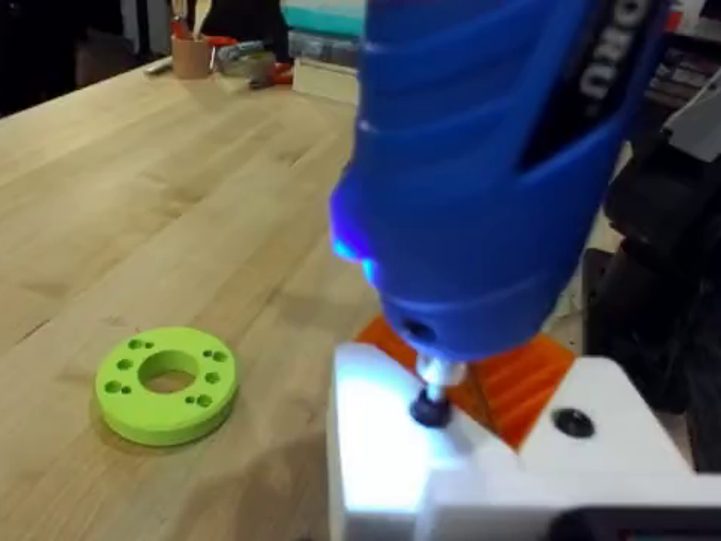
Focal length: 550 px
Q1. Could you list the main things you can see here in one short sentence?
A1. I can see a blue power tool, a green ring with holes, white and orange parts, a wooden table, and assorted items in the background.

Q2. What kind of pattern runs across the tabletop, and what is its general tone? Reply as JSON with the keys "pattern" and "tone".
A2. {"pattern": "wood grain", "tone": "light brown"}

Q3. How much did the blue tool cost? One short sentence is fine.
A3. I can't tell what the blue tool cost from this photo.

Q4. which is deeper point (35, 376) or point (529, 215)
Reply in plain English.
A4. Comparing point (35, 376) with point (529, 215), the object at greater depth is point (35, 376).

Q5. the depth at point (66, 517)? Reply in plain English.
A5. The camera is separated from point (66, 517) by 0.27m.

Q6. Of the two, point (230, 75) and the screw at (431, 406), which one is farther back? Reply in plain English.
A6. Looking at point (230, 75) and the screw at (431, 406), the one further back is point (230, 75).

